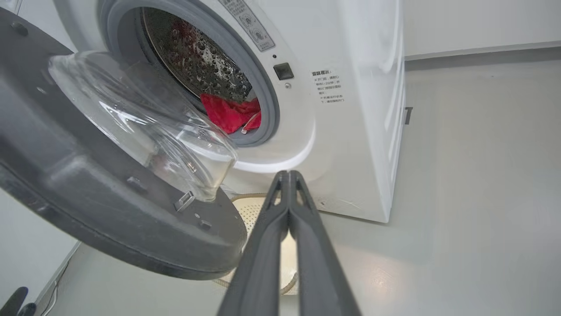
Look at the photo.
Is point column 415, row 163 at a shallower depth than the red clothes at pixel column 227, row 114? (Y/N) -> N
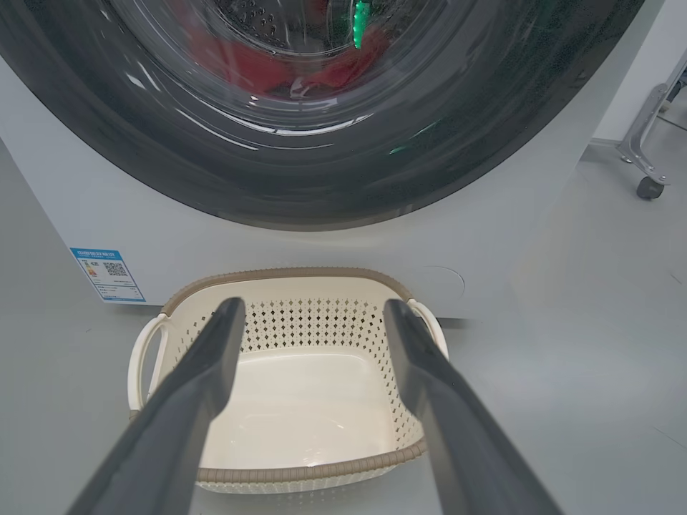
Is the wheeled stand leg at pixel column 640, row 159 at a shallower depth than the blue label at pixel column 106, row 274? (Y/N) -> N
